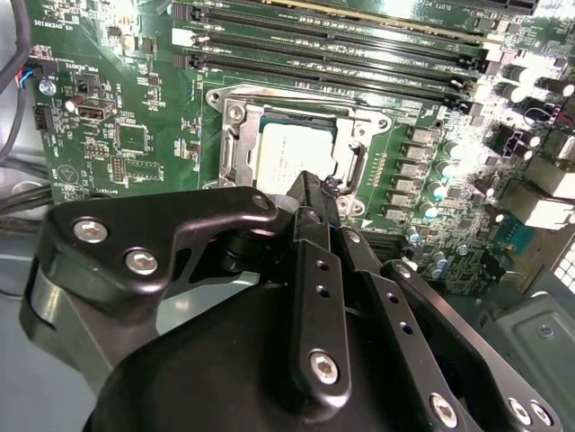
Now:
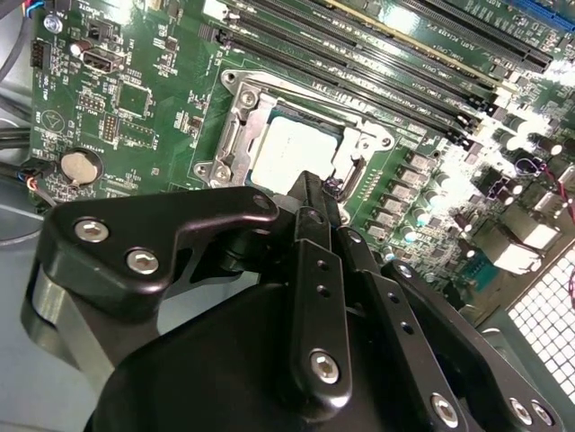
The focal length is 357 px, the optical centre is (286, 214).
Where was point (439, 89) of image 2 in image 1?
[425, 58]
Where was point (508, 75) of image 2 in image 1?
[495, 25]
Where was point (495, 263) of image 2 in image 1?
[526, 223]
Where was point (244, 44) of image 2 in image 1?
[219, 62]
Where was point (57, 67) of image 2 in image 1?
[60, 125]
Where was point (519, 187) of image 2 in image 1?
[536, 138]
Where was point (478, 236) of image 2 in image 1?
[505, 198]
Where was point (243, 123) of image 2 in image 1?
[236, 138]
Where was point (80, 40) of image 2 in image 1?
[73, 96]
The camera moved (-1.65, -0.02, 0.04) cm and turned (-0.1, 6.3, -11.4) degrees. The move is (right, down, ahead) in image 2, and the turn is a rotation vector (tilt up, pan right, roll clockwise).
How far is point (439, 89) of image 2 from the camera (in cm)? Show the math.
Match in image 1: (425, 58)
Lens distortion: small
With the camera's turn undone = (425, 58) rotated by (0.1, -6.3, 11.4) degrees = (408, 89)
Parallax in x = 408 − 439 = -31 px
Pixels from centre = 408 − 286 = 122 px
Depth = (focal length × move right − pixels from centre × move ahead) ÷ parallax = (357 × (-1.65) − 122 × 0.04) ÷ (-31) = (-589.05 − 4.88) ÷ (-31) = -593.93 ÷ (-31) = 19.2 cm
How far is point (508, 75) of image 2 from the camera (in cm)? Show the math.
Match in image 1: (495, 25)
Lens distortion: small
With the camera's turn undone = (495, 25) rotated by (0.1, -6.3, 11.4) degrees = (476, 74)
Parallax in x = 476 − 508 = -32 px
Pixels from centre = 476 − 286 = 190 px
Depth = (focal length × move right − pixels from centre × move ahead) ÷ parallax = (357 × (-1.65) − 190 × 0.04) ÷ (-32) = (-589.05 − 7.6) ÷ (-32) = -596.65 ÷ (-32) = 18.6 cm
